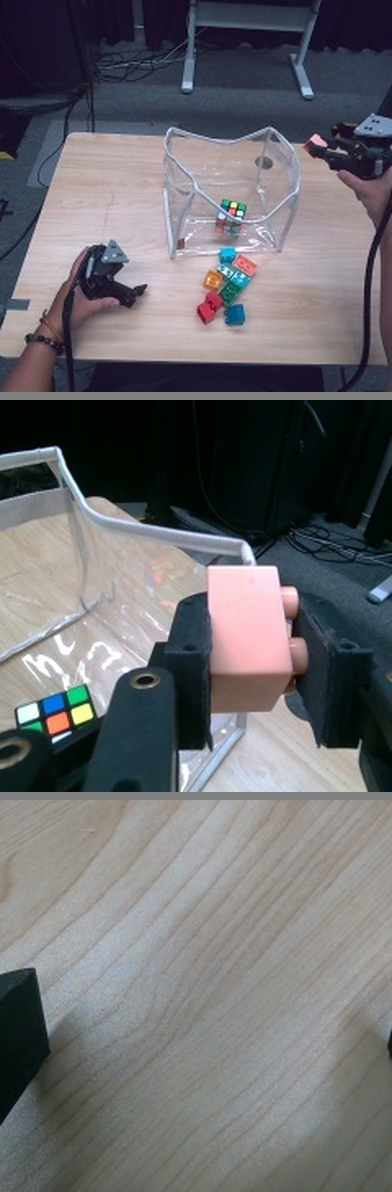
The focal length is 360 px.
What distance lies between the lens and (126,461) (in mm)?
1582

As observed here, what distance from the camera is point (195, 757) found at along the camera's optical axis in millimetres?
322

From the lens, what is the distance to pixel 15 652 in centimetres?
39.3

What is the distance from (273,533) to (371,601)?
56.7cm

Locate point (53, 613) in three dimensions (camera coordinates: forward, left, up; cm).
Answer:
(44.8, 17.4, -2.1)

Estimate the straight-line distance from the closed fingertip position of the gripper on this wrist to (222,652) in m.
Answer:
0.03

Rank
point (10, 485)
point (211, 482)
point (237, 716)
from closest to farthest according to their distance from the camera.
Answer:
point (10, 485) < point (237, 716) < point (211, 482)

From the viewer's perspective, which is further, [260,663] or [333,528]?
[333,528]

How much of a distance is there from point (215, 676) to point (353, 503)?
217.1cm

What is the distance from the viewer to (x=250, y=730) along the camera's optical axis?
34.5 centimetres

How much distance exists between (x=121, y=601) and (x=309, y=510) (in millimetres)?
1714

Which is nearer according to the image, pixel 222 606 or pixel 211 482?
pixel 222 606

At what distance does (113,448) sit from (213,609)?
1572mm

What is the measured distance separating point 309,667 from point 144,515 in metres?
1.75

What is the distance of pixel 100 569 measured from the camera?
47.2 centimetres

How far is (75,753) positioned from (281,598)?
0.209 feet

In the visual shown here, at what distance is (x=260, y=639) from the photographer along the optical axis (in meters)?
0.09

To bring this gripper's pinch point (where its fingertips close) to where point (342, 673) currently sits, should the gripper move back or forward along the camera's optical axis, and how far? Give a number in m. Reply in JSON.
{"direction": "back", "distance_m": 0.041}

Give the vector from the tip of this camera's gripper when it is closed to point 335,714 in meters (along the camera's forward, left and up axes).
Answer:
(-0.038, -0.013, -0.019)

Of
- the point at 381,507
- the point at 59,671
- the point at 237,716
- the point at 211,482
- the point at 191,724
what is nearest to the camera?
the point at 191,724

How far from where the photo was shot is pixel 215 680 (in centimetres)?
8.7

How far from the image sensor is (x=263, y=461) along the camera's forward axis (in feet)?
4.81

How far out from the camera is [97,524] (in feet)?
0.76

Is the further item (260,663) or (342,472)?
(342,472)

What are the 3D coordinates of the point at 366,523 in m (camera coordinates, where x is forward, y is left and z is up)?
(2.020, -1.005, 0.428)

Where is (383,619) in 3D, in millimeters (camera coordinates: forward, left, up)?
(1443, -789, -100)

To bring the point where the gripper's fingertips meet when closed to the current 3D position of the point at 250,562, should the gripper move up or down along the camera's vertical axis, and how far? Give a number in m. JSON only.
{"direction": "up", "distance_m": 0.025}
